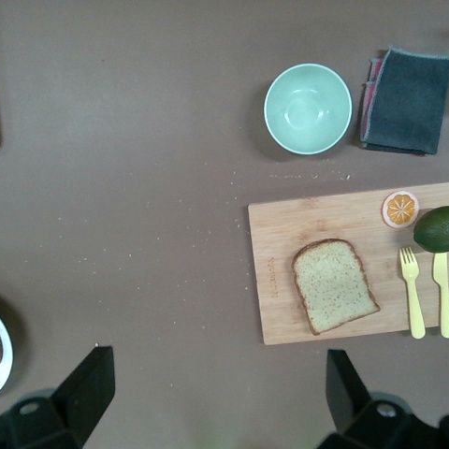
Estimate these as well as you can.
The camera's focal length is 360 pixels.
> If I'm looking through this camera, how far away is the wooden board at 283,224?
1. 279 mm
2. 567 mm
2
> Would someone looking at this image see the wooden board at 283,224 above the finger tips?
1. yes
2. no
1
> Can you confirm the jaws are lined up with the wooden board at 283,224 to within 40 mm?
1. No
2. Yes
1
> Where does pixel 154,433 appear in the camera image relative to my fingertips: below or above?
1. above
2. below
2
